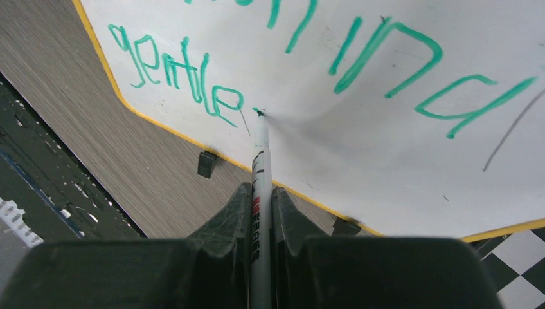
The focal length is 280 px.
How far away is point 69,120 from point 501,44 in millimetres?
352

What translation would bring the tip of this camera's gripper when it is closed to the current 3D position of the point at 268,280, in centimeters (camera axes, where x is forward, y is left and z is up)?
(-5.5, -0.3, -2.4)

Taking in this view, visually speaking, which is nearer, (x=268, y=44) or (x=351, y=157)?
(x=268, y=44)

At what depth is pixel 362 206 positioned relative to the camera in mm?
218

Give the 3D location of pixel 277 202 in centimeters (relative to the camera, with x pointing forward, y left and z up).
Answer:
(11.6, -0.3, -1.8)

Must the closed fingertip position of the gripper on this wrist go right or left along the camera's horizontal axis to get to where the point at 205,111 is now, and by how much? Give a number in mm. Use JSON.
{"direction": "left", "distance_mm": 44}

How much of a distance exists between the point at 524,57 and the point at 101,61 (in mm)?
245

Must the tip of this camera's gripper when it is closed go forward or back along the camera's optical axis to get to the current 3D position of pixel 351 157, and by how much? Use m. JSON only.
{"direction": "forward", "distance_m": 0.025}

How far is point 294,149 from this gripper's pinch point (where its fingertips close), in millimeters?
55

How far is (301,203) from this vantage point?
0.932 ft

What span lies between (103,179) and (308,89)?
0.265m

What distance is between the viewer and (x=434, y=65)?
0.107 metres

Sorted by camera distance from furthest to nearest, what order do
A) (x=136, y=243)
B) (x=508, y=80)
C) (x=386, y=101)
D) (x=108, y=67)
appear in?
(x=108, y=67) > (x=386, y=101) > (x=508, y=80) > (x=136, y=243)

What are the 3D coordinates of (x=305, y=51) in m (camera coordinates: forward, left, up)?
(0.126, -0.017, 0.049)

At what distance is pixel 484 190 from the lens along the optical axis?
149mm

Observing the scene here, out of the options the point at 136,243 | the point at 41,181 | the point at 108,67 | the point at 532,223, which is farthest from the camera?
the point at 41,181

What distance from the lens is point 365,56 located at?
11.6 cm

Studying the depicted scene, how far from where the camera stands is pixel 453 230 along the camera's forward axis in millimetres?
192

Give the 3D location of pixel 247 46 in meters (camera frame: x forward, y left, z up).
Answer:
(0.138, 0.011, 0.055)

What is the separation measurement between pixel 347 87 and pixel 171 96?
13.4 cm

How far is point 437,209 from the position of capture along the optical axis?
18.0cm

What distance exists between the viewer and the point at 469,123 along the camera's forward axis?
120 mm

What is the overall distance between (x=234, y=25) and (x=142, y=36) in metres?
0.069

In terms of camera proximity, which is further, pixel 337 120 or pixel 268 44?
pixel 337 120

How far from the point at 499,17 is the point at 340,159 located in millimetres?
108

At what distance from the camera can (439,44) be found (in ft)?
0.326

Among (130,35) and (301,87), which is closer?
(301,87)
